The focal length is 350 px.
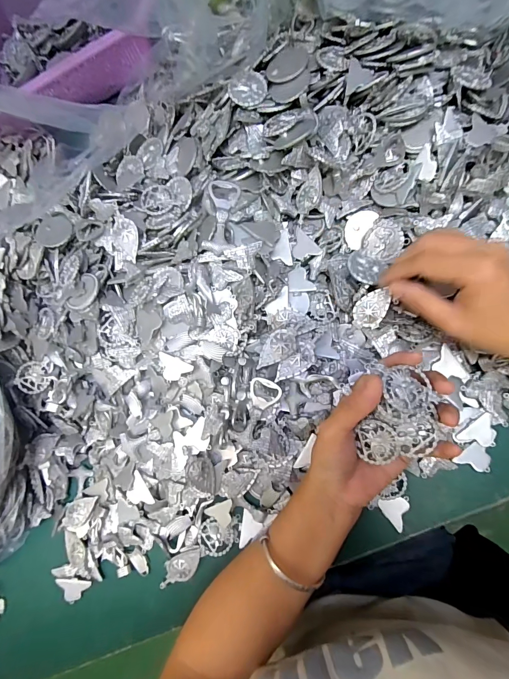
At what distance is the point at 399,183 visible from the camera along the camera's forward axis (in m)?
0.35

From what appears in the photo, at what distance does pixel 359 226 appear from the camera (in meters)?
0.36

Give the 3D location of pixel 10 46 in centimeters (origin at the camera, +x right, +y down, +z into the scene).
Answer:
(-33.1, -39.1, 48.9)

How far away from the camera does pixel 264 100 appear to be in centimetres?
36.0

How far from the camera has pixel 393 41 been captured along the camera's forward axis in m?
0.35

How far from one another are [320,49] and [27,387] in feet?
1.46

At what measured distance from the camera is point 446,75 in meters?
0.35

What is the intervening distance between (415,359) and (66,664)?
0.46 meters

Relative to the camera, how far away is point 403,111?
0.34 meters

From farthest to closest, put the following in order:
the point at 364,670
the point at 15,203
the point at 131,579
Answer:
1. the point at 15,203
2. the point at 131,579
3. the point at 364,670

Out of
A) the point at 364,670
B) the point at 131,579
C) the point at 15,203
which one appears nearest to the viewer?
the point at 364,670

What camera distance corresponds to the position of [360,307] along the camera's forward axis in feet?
1.09

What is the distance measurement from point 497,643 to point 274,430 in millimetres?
207

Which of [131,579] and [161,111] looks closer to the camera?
[131,579]

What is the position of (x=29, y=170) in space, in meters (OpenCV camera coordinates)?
(-0.260, -0.193, 0.409)

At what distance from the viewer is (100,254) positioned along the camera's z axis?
0.38 metres

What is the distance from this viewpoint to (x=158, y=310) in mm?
330

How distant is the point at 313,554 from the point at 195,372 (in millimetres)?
187

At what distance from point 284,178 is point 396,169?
10.6cm

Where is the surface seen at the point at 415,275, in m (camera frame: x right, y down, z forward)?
(0.120, -0.047, 0.276)

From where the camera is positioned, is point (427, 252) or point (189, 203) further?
point (189, 203)

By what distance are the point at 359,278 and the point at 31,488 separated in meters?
0.42

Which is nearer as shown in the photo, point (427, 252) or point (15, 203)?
point (427, 252)
